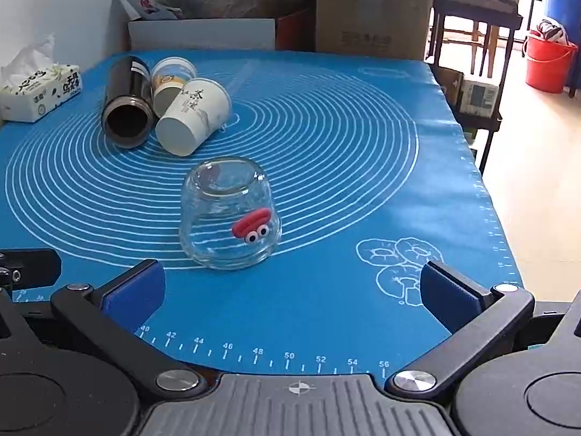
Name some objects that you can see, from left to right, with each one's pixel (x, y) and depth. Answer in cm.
- black thermos bottle: [128, 117], 44.6 cm
- white paper cup: [170, 75], 49.9 cm
- white paper cup: [202, 106], 43.1 cm
- clear glass cup: [230, 220], 27.8 cm
- cardboard box: [293, 32], 84.0 cm
- cardboard box: [450, 80], 86.5 cm
- cardboard box: [479, 95], 84.7 cm
- red bucket: [549, 63], 192.3 cm

